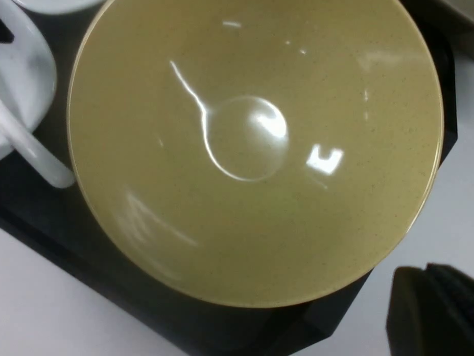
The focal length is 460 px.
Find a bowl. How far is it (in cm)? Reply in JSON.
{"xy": [251, 140], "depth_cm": 35.2}
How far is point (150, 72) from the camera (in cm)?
31.0
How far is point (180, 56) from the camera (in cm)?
32.1
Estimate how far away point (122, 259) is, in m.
0.346
